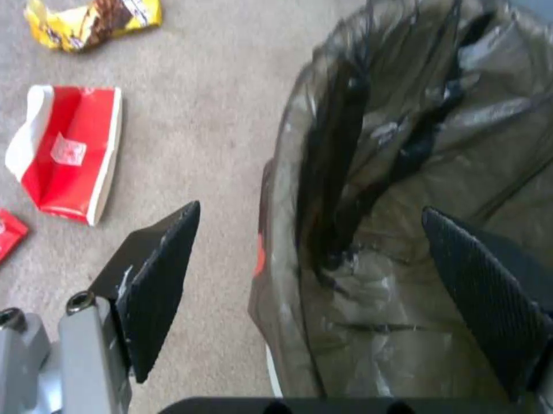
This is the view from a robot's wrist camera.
(1) Depth-wise, how much farther is the surface at (249, 342) than the surface at (522, 68)?
a) 0.146 m b) 0.282 m c) 1.054 m d) 0.545 m
Solution: a
(2) Depth-wise, how much farther is the surface at (138, 140) than the surface at (417, 148)?
a) 0.091 m b) 0.152 m c) 0.054 m d) 0.033 m
Solution: b
(3) Depth-wise, how much farther is the surface at (90, 76) than the surface at (28, 269)?
a) 0.053 m b) 0.015 m c) 0.102 m d) 0.028 m
Solution: c
(4) What is the depth value of the red carton near (69, 155)?
a) 0.196 m b) 0.345 m
Solution: b
